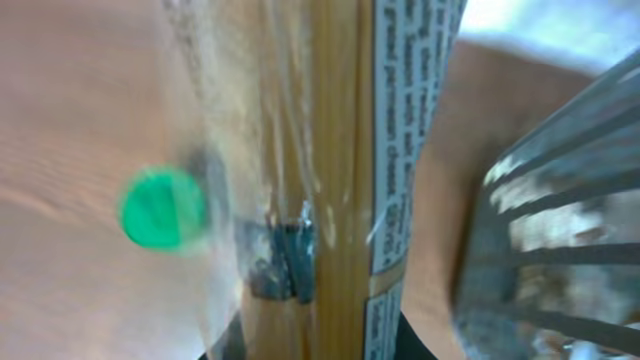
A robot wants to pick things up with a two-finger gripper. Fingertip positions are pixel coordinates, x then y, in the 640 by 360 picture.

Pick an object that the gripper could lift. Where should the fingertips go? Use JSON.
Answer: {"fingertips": [[151, 259], [190, 169]]}

